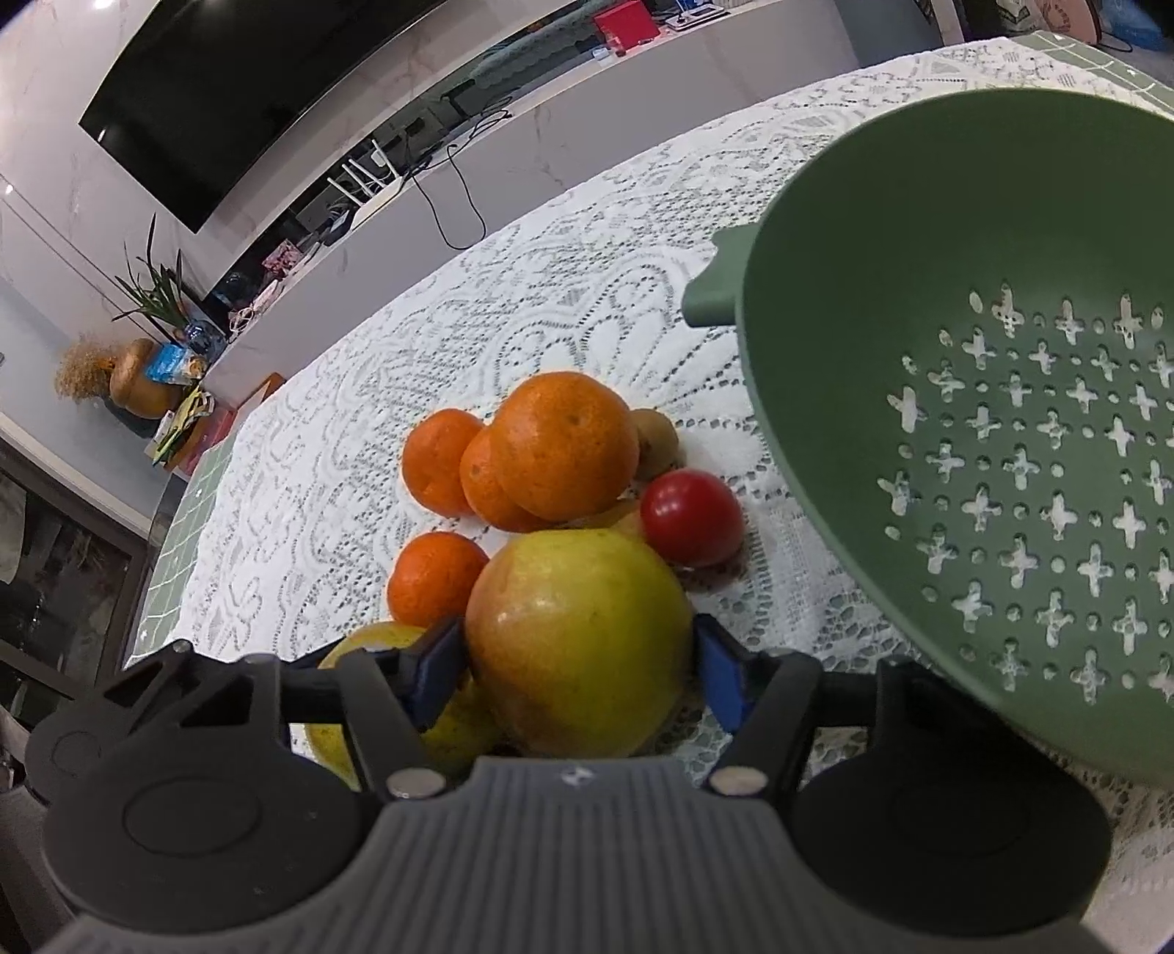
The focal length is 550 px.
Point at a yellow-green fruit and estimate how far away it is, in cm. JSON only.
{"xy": [577, 621], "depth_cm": 11.2}
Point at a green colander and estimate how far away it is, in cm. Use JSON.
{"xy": [947, 299], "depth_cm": 14.3}
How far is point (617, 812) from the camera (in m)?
0.051
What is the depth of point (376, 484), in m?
0.312
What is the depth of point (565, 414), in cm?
15.8
